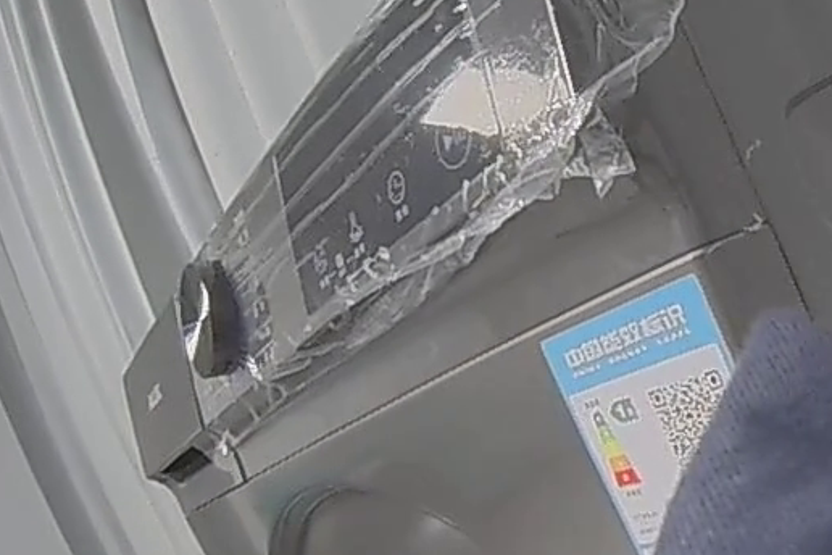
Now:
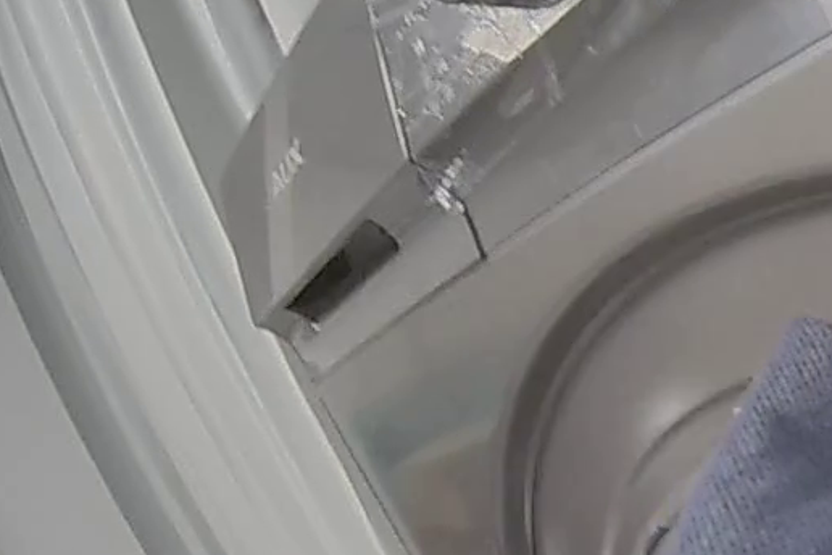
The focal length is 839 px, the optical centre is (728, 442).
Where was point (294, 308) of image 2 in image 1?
[165, 472]
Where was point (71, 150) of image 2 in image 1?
[33, 230]
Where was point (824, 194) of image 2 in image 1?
[355, 492]
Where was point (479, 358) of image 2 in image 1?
[255, 528]
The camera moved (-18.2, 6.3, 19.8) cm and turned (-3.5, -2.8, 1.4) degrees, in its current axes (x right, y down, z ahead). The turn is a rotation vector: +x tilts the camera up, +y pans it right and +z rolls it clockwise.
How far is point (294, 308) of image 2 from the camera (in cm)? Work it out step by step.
In image 1: (165, 472)
Lens distortion: too large to triangulate
Estimated depth ~ 37.3 cm
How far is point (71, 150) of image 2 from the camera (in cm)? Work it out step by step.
In image 1: (33, 230)
Lens distortion: too large to triangulate
Estimated depth ~ 146.9 cm
